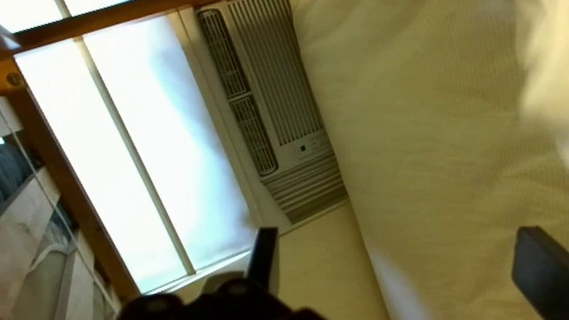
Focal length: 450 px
Please determine how far apart pixel (458, 288) and pixel (399, 227) are.
A) 8.8 cm
B) 41.2 cm
C) 89.2 cm
D) 19.0 cm
D)
Measure pixel (225, 31) to pixel (390, 89), straight line.
A) 57.7 cm
B) 133.7 cm
C) 37.9 cm
D) 87.8 cm
A)
Need to know how much deeper pixel (225, 31) is than pixel (458, 288).
A) 20.5 cm
B) 7.5 cm
C) 33.7 cm
D) 12.4 cm
C)
closer one? pixel (390, 89) / pixel (447, 116)
A) pixel (447, 116)
B) pixel (390, 89)
A)
What's the distance from my viewpoint to pixel (286, 58)?
A) 76.9 cm
B) 47.5 cm
C) 124.7 cm
D) 29.3 cm
C)
What's the 3D distance pixel (447, 116) to pixel (344, 134)?
A) 40.2 cm
B) 23.8 cm
A)
How far does the camera sit from pixel (399, 227)?
A) 49.4 cm
B) 447.3 cm
C) 214.6 cm
D) 103.0 cm
D)
